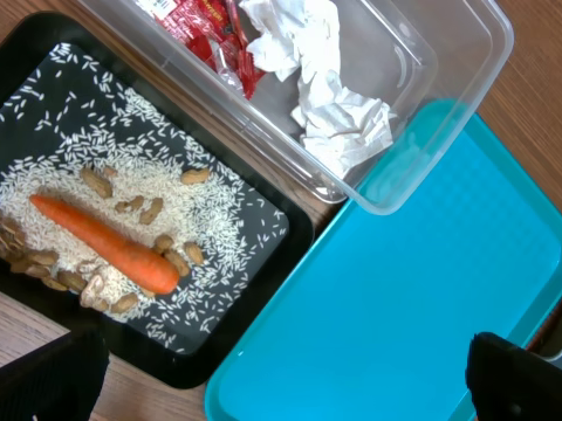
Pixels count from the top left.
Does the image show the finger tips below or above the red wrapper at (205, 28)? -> below
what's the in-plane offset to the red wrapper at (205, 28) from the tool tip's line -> 0.067 metres left; 0.071 metres up
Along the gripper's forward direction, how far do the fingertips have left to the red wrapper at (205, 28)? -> 0.268 metres
